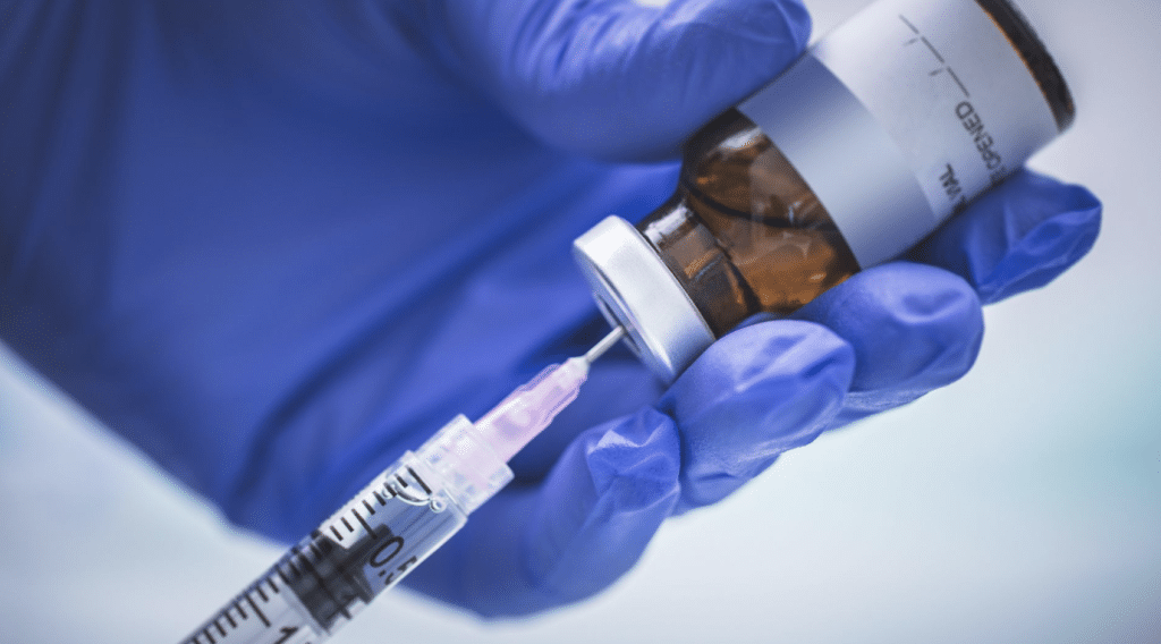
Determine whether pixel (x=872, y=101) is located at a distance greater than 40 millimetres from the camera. yep
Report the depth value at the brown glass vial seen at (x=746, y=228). about 64 millimetres
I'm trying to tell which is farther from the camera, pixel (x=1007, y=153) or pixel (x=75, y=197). pixel (x=75, y=197)
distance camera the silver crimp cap about 63 millimetres
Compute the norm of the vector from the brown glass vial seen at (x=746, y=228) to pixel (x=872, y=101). about 12 millimetres
